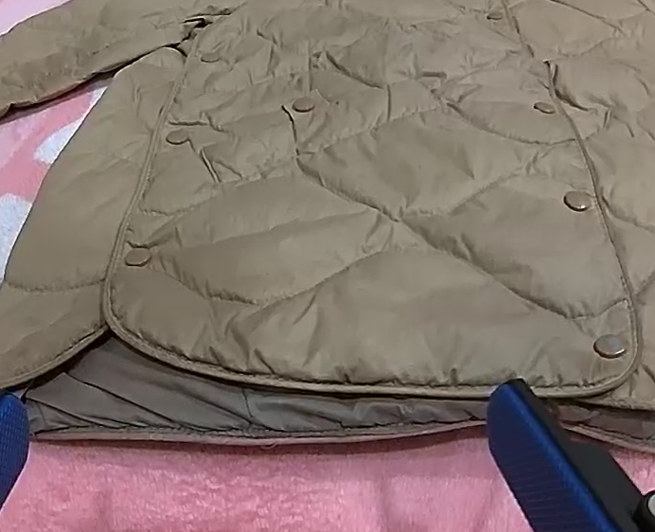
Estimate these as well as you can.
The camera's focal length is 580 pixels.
### The tan quilted jacket at pixel <407, 193> farther than the surface at <141, 429> by (m)? Round it.
My estimate is 0.06 metres.

### The surface at <457, 19> farther than the surface at <444, 467> by (m)? Round it.
My estimate is 0.20 metres.

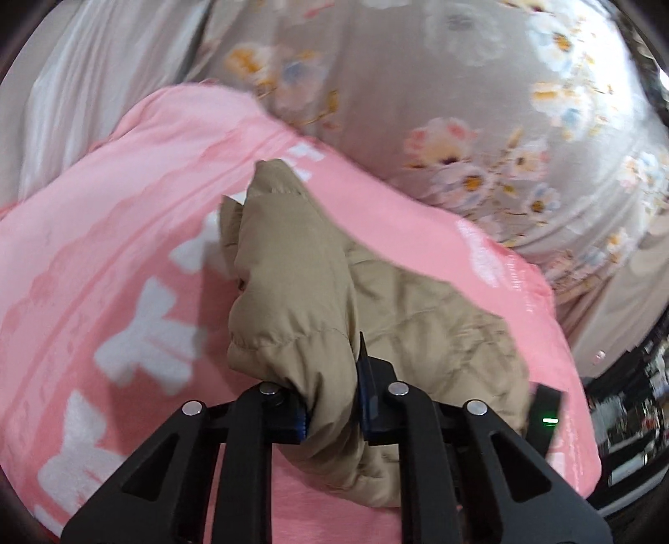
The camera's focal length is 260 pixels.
### The grey floral sheet at pixel <418, 84> farther than the surface at <180, 349> by (m)? Round it.
My estimate is 0.28 metres.

### The surface at <311, 85> farther than the surface at <168, 187> by (m)? Round it.
My estimate is 0.21 metres.

